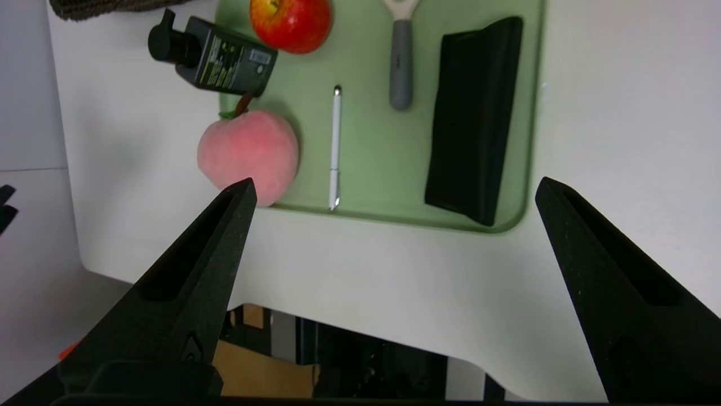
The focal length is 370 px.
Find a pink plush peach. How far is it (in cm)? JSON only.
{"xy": [249, 142], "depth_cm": 38.0}
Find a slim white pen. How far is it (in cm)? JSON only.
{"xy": [334, 199], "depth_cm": 42.4}
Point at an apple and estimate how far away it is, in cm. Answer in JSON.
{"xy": [291, 21], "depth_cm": 35.0}
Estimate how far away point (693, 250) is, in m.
0.29
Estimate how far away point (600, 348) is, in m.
0.09
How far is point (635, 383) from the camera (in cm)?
7.7
